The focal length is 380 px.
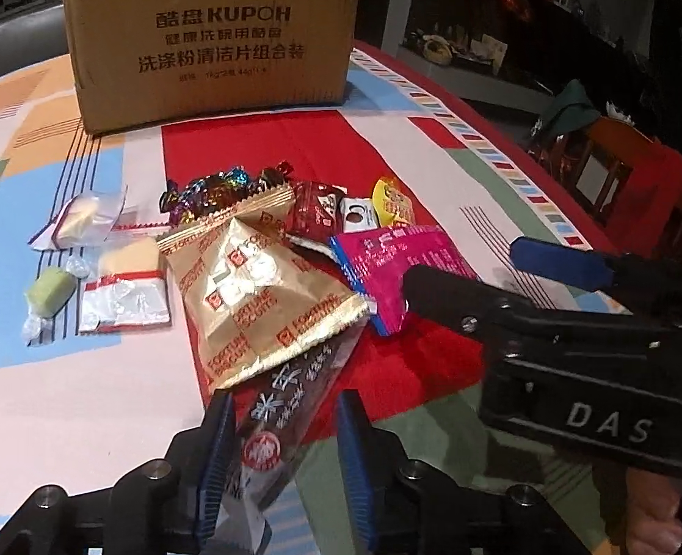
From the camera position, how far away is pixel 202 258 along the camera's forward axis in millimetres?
141

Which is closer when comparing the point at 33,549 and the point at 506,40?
the point at 33,549

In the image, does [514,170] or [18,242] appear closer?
[18,242]

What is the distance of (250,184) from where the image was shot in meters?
0.202

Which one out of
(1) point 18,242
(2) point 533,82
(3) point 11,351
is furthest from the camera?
(2) point 533,82

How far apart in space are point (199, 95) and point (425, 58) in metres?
2.196

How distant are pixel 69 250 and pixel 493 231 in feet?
0.860

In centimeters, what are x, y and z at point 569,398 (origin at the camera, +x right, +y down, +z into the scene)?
(5.3, 2.6, 7.1)

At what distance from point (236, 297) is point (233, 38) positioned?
0.739 ft

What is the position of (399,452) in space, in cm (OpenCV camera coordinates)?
(1.6, 4.4, 8.7)

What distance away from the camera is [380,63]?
1.608 ft

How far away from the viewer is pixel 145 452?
4.40 inches

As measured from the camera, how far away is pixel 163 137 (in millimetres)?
254

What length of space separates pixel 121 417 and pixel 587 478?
21.3cm

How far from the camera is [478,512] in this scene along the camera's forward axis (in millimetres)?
67

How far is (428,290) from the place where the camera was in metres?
0.126

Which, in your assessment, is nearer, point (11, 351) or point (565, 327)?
point (565, 327)

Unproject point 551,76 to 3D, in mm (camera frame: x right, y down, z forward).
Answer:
(1875, -1729, 2535)

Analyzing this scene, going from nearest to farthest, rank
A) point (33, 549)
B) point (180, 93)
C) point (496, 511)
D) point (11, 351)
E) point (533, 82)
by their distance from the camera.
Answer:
point (33, 549) < point (496, 511) < point (11, 351) < point (180, 93) < point (533, 82)

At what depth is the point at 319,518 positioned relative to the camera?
0.111 meters

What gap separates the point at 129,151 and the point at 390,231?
201 mm

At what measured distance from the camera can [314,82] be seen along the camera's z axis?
0.302 metres

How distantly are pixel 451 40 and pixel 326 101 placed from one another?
231.9 cm
